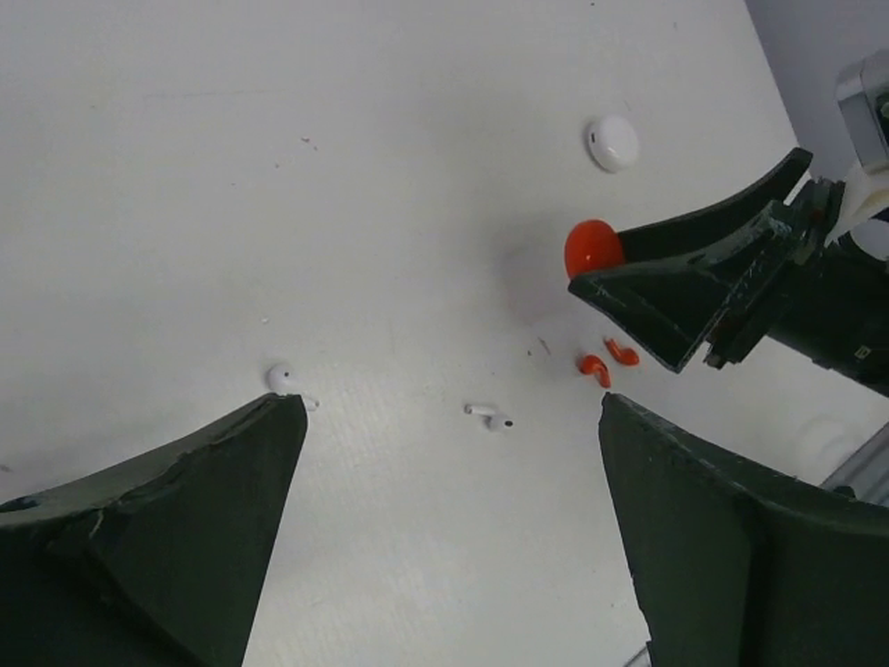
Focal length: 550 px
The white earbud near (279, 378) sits 17.7 cm from the gripper's fingertips.
